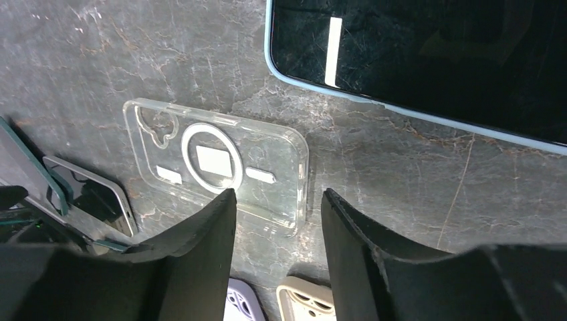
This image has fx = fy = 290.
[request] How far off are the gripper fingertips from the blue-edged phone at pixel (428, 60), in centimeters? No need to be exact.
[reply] I estimate 9 cm.
